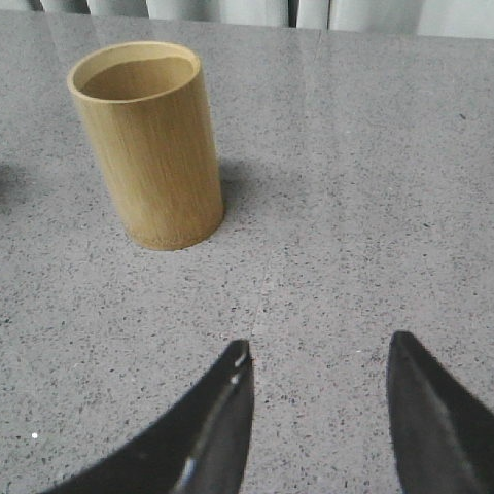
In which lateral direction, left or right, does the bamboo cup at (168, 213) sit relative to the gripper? Left.
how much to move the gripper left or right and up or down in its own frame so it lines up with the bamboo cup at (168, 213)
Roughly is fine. Left 111 mm / down 40 mm.
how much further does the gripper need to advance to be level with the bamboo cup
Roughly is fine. About 241 mm.
